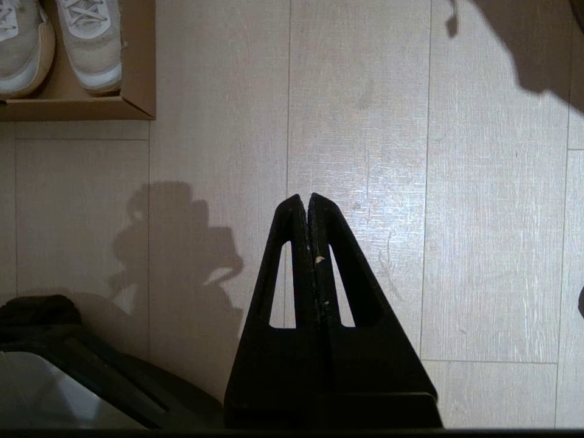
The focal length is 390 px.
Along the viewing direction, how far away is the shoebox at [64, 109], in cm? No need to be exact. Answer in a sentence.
The depth of the shoebox at [64, 109] is 49 cm.
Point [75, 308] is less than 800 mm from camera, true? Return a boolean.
True
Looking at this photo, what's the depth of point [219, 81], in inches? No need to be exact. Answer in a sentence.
The estimated depth of point [219, 81] from the camera is 22 in.
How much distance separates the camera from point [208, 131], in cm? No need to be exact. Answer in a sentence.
Along the camera's viewing axis, point [208, 131] is 57 cm out.
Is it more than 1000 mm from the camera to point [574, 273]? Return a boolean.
False
